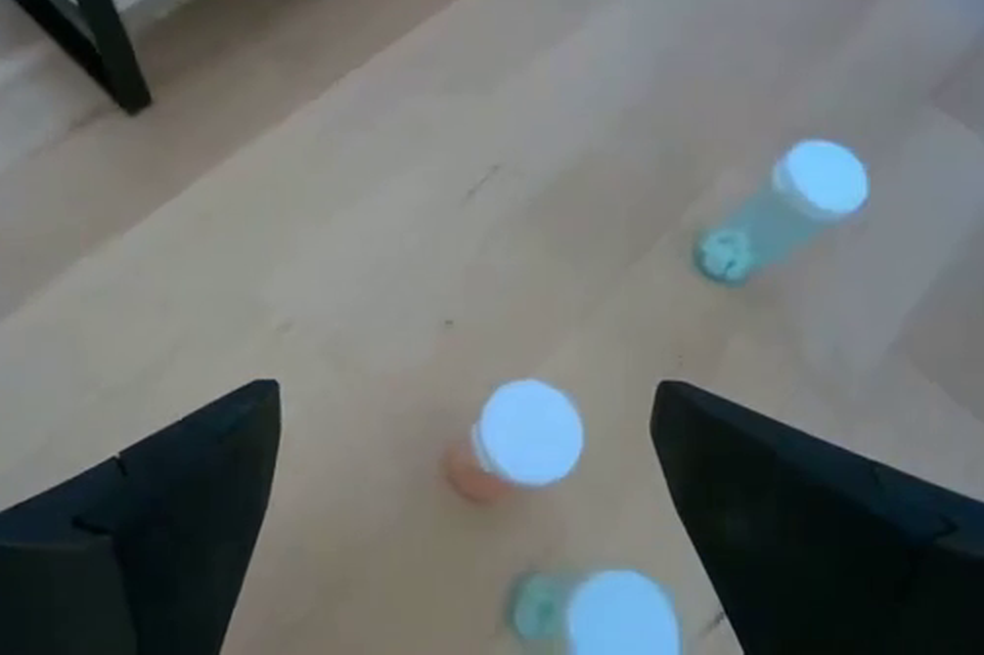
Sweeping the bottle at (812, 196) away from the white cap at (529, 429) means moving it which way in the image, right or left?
right
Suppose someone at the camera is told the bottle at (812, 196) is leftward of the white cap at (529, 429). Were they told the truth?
no
